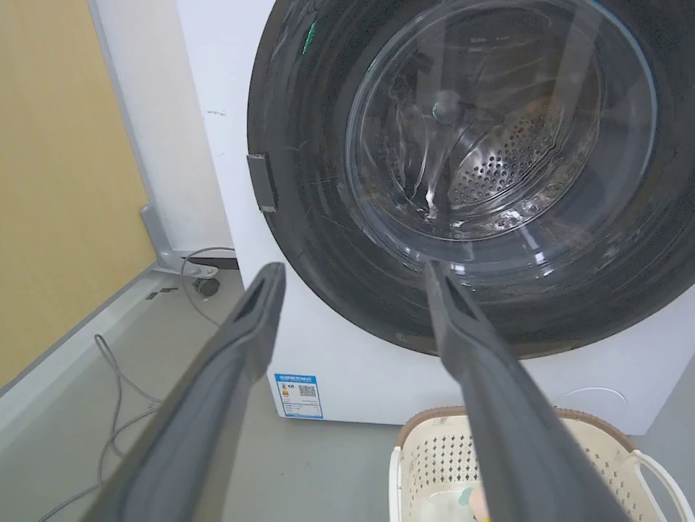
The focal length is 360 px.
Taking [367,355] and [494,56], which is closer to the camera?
[494,56]

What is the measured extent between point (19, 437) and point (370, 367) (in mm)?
712

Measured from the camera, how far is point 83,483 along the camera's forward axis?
0.59 m

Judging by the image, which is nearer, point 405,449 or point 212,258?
point 405,449

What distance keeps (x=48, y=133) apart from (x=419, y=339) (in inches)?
34.02

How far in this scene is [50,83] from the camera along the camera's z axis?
0.73m

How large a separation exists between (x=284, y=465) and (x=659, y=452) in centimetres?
61.1

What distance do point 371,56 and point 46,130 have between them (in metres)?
0.77

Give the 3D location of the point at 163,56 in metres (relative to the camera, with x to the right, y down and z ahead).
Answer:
(-0.449, -0.497, 0.852)

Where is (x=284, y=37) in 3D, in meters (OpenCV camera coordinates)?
(-0.055, -0.195, 0.302)

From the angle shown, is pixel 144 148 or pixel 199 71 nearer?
pixel 199 71

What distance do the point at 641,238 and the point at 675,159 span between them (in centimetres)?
8.3

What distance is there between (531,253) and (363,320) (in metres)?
0.22

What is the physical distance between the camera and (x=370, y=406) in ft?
1.90

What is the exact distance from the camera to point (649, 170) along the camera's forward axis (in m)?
0.32

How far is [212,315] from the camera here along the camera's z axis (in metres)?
0.96

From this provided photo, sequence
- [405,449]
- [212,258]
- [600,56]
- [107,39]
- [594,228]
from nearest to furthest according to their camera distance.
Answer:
[600,56], [594,228], [405,449], [107,39], [212,258]

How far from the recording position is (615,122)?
340 millimetres

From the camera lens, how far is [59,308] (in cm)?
80.1

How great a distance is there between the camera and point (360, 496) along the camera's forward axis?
535 mm

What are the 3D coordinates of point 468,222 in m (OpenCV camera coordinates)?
(0.152, -0.048, 0.440)

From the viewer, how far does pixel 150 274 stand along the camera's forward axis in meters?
1.09

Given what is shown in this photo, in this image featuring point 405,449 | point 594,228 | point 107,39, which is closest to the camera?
point 594,228
